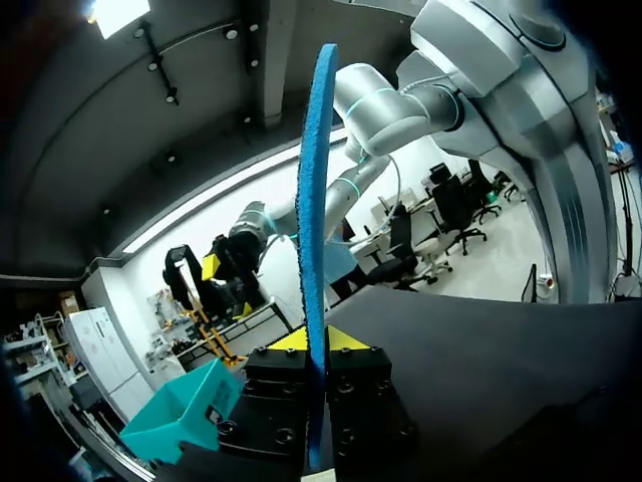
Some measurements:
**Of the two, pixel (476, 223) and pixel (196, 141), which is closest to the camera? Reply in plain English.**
Of pixel (476, 223) and pixel (196, 141), the shallower in depth is pixel (196, 141).

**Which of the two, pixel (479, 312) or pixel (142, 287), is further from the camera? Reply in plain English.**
Comparing pixel (479, 312) with pixel (142, 287), the object at greater depth is pixel (142, 287).

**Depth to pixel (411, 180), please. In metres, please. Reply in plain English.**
The depth at pixel (411, 180) is 3.72 meters.

